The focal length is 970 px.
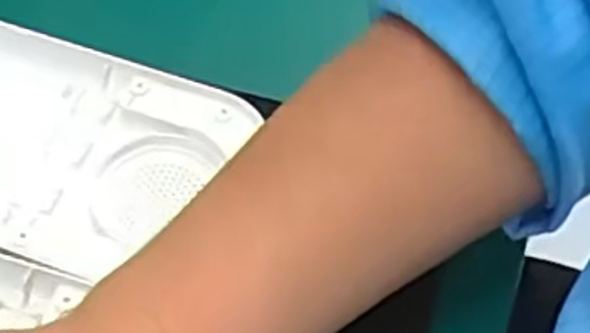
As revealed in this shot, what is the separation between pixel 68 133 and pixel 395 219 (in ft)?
0.522

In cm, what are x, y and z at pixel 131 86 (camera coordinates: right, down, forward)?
(-6.5, -3.2, 38.2)

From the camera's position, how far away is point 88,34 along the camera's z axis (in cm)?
102.4

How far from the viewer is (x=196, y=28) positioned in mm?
1078

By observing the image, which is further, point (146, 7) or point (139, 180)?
point (146, 7)

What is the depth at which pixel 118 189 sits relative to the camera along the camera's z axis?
360mm

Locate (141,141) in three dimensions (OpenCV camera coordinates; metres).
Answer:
(-0.060, -0.010, 0.373)

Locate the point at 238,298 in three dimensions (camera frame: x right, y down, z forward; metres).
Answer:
(-0.015, 0.036, 0.263)

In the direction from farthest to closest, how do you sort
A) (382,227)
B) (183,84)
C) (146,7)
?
(146,7) > (183,84) > (382,227)

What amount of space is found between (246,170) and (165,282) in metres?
0.043

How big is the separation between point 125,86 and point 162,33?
694mm

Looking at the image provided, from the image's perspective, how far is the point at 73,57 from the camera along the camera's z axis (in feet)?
1.291

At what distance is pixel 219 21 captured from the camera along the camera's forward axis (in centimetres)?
107.5

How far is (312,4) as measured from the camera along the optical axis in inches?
43.42

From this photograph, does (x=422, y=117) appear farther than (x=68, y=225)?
No

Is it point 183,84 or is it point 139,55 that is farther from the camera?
point 139,55

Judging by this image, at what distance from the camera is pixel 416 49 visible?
290 millimetres

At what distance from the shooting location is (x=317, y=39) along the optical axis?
3.789ft

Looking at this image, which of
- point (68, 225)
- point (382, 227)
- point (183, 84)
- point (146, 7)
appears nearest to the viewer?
point (382, 227)

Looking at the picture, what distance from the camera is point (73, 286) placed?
325 mm

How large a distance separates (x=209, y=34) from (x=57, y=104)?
696 mm

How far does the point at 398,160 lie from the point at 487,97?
3.0 centimetres
